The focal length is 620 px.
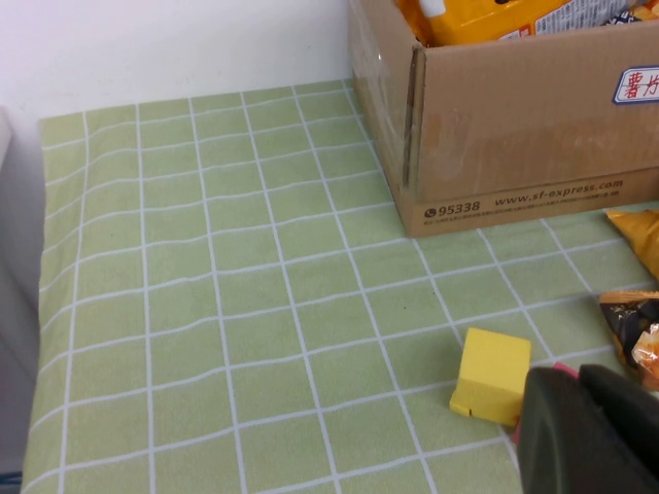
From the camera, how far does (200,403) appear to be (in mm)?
386

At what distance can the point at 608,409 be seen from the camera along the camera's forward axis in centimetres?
9.4

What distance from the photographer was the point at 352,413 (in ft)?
1.24

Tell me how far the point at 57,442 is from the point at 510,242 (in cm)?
33.8

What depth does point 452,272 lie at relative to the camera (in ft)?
1.49

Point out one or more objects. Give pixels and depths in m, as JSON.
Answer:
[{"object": "yellow cube", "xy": [492, 376], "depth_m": 0.351}]

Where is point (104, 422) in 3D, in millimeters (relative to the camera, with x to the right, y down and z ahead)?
(-135, 102, 381)

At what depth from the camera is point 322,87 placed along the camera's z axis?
2.077 feet

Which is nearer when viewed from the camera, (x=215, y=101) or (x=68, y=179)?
(x=68, y=179)

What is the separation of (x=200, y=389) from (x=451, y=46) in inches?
10.04

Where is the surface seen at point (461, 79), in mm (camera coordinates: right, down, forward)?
(79, -103, 365)

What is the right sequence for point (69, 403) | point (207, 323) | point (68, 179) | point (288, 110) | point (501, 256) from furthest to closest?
1. point (288, 110)
2. point (68, 179)
3. point (501, 256)
4. point (207, 323)
5. point (69, 403)

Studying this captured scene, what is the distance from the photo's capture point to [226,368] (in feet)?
1.32

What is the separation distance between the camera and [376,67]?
1.518 ft

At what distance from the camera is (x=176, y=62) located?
598 mm

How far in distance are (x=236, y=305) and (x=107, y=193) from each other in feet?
0.57

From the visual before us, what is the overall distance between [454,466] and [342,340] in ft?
0.35

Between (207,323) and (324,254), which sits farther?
(324,254)
